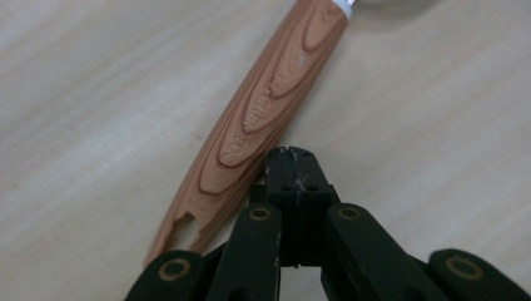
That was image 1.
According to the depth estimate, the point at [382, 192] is 13.1cm from the camera.
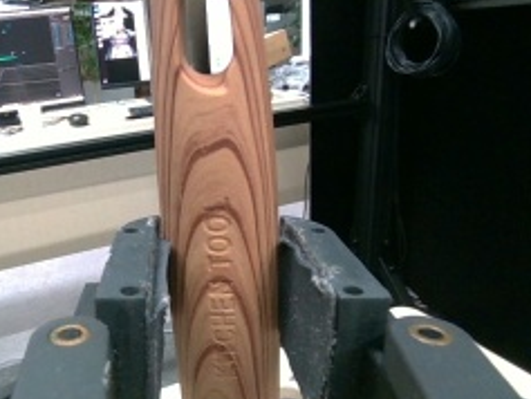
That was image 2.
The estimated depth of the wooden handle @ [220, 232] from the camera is 9.5cm.
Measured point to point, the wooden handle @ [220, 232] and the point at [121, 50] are 215.2cm apart.
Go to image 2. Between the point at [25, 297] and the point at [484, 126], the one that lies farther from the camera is the point at [25, 297].
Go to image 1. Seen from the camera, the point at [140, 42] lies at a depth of 12.3cm.
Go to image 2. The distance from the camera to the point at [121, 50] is 205.4cm.
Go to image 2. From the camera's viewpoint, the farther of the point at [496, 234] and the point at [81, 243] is the point at [81, 243].
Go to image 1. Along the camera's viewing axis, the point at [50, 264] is 12.0cm out.
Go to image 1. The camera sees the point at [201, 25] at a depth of 12.5cm.
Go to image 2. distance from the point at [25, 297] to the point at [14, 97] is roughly 95.0cm
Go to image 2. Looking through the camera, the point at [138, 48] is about 208.5cm away.
